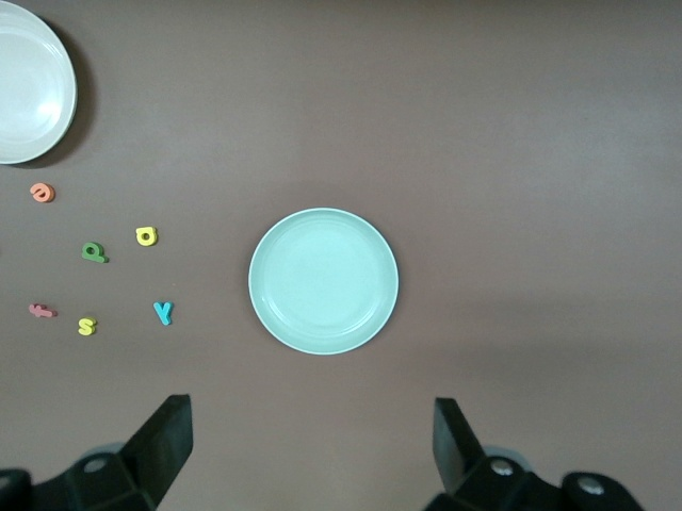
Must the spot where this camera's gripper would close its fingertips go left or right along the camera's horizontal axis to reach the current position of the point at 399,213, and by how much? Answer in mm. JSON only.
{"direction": "right", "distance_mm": 86}

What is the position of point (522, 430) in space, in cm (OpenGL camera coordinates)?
(26.2, -25.4, -59.9)

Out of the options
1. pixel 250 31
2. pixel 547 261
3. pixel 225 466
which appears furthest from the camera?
pixel 225 466

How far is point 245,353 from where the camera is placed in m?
0.591

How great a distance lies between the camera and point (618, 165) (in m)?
0.549

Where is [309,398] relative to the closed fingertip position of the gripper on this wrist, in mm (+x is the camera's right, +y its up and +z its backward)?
(-39, -146, -434)

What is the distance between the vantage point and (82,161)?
0.556 metres

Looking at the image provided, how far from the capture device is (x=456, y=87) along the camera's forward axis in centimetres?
53.9

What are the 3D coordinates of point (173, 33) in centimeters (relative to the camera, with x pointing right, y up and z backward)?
(-22.3, 29.3, -53.4)

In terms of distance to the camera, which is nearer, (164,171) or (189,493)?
(164,171)

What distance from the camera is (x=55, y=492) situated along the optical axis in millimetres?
101

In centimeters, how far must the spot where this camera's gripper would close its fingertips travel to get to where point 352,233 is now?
40.3

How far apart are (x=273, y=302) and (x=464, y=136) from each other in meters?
0.341

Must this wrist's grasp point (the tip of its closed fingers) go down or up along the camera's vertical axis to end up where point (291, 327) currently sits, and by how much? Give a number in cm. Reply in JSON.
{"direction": "down", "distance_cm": 3.8}

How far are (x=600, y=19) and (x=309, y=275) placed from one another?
504mm

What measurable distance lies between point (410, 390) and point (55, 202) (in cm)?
56.3

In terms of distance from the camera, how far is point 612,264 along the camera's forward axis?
1.859 feet

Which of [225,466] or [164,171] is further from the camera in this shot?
[225,466]

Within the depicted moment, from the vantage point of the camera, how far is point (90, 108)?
1.796ft

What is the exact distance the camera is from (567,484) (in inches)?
3.82

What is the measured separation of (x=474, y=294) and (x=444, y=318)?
5.4 centimetres

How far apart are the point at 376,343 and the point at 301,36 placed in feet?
1.395

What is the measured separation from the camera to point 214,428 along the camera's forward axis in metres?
0.607

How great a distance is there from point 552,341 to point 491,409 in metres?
0.131

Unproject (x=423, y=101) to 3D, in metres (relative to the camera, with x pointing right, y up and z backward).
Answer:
(0.105, 0.205, -0.541)

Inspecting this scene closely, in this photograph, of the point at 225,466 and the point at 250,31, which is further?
the point at 225,466

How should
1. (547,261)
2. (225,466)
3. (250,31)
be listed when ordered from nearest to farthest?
(250,31), (547,261), (225,466)
